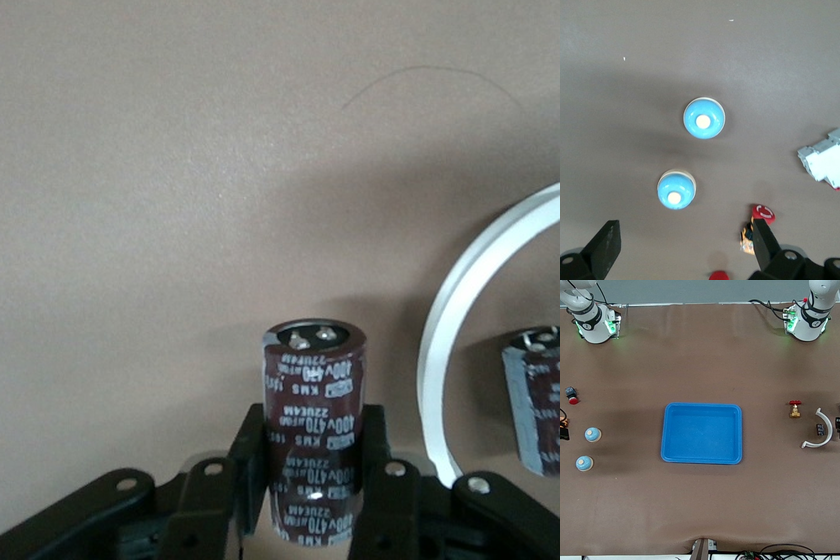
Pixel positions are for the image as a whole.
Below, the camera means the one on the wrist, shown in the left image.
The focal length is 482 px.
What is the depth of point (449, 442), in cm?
19.5
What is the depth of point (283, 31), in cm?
17.3
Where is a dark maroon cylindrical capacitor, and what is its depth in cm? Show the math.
Location: (311, 442)
Edge pixels: (266, 432), (361, 432)
Size in the image = 361 − 266 = 95 px
Actual size ≈ 2.7 cm
Distance from the camera = focal length × actual size / size in the image = 482 × 2.7 / 95 = 13.7 cm
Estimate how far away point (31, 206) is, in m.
0.189
